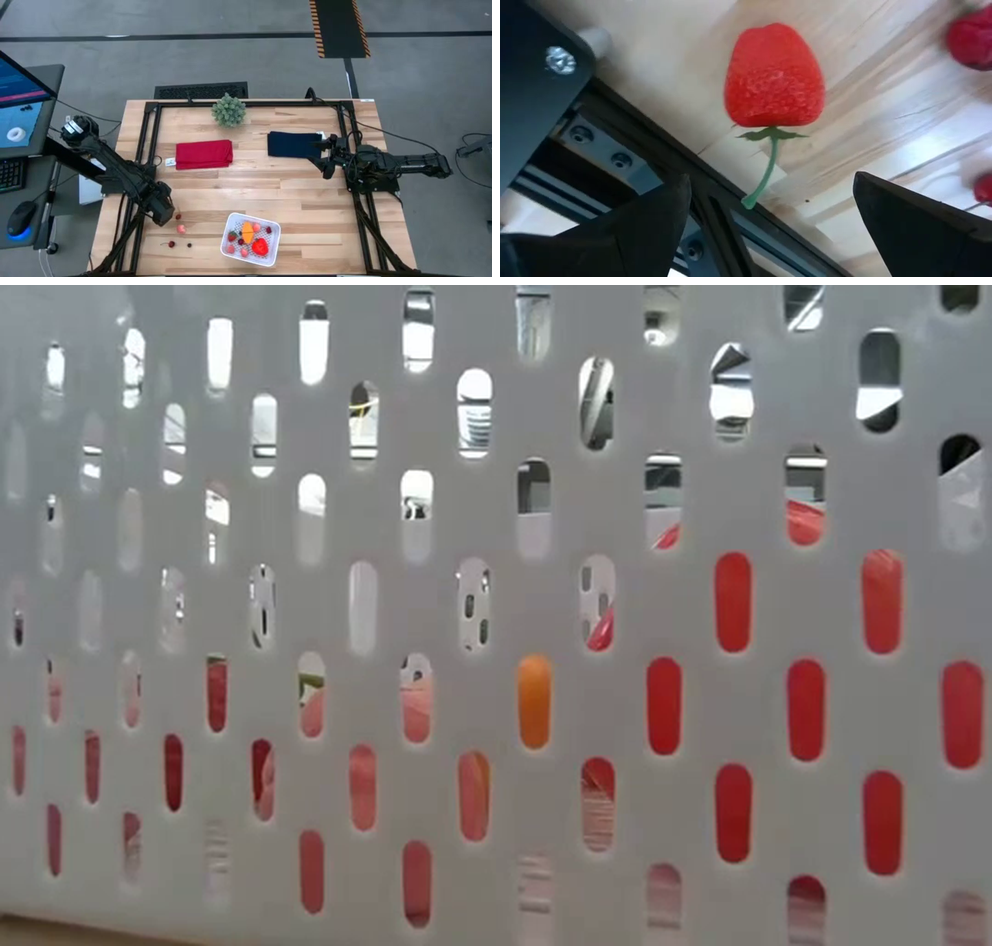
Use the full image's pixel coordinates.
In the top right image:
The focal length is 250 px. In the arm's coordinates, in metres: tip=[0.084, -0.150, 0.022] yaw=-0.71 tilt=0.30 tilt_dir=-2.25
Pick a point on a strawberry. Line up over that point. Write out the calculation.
Strawberry: at (774, 75)
Spot straight below the gripper: (766, 137)
Error right in the picture ≈ -0.001 m
Error up in the picture ≈ 0.049 m
Picture right, in the arm's axes = (cos(yaw), sin(yaw)) = (cos(-0.71), sin(-0.71)) = (0.758, -0.652)
Picture up, in the arm's axes = (-sin(yaw), cos(yaw)) = (0.652, 0.758)
Move = error right × picture right + error up × picture up = -0.001 × (0.758, -0.652) + 0.049 × (0.652, 0.758) = (0.031, 0.038) m
Goal = tip + move = (0.084, -0.150) + (0.031, 0.038) = (0.115, -0.112) m
Length of the move = √(0.031² + 0.038²) = 0.049 m
Already lined up (within 0.02 m)? 0.049 ≥ 0.02, so no
